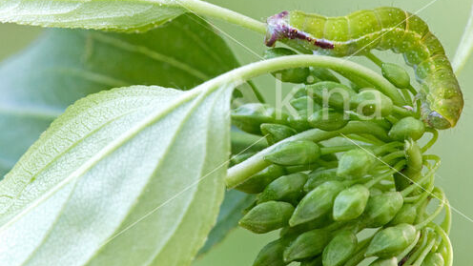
**Give me the width of the caterpillar body segment, please. [mm] Number only.**
3

**distance from camera to the caterpillar body segment? [mm] Number only.**
75

